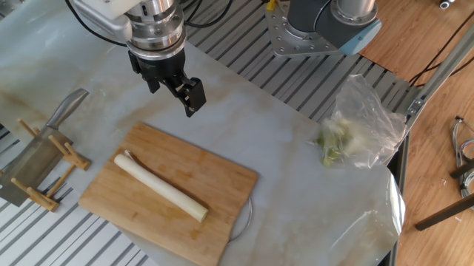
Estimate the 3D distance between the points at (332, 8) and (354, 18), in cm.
6.2
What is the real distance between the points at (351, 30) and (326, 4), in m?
0.10
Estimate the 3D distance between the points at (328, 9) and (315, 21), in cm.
4.4
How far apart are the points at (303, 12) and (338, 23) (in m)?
0.12
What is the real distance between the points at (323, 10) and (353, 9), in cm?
10.9
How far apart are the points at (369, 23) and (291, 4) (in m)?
0.23
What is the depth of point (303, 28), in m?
0.98
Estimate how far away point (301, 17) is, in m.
0.95
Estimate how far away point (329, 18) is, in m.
0.88
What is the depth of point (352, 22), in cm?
82.5
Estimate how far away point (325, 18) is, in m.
0.89
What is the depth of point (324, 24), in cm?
90.0
